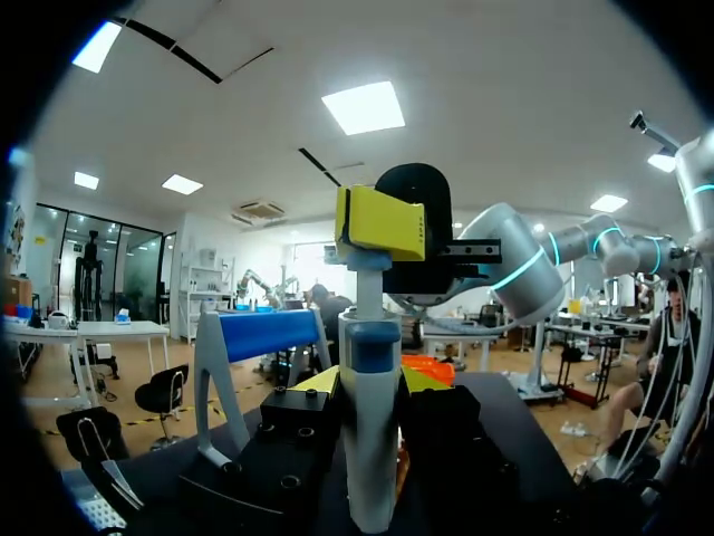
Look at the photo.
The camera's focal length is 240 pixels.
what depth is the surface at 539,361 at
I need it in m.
2.000 m
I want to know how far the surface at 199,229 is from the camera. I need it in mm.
3901 mm
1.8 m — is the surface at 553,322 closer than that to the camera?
no
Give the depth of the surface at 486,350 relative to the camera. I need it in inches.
73.4 in
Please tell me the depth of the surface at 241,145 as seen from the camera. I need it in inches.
81.0 in
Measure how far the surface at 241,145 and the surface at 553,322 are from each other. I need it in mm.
6449 mm
